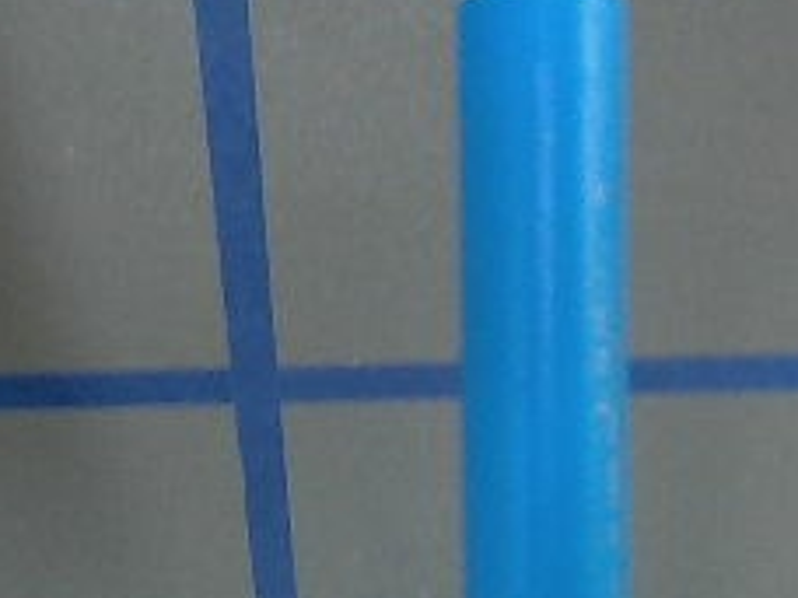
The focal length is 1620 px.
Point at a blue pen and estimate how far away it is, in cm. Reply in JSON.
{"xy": [544, 5], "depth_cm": 12.4}
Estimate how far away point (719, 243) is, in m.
0.33
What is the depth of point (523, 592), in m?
0.13
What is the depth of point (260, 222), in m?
0.33
